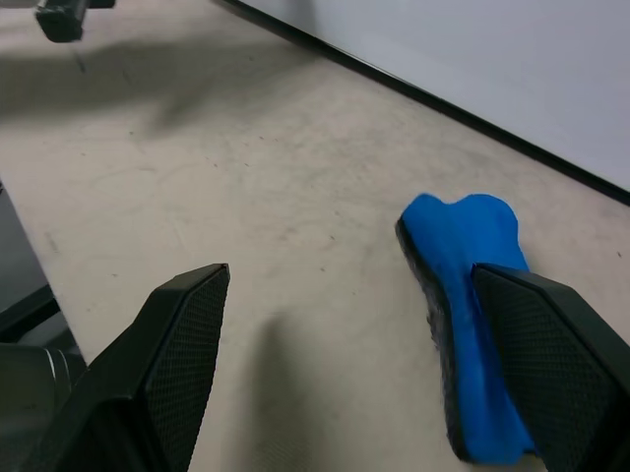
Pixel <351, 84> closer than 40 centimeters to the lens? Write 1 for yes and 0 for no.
1
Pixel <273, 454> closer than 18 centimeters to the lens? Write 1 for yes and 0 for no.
1
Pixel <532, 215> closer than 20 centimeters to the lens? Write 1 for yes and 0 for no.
1
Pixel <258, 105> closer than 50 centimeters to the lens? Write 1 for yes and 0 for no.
1
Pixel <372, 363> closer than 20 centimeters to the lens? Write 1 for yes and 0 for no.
1
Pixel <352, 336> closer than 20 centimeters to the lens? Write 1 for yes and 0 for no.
1
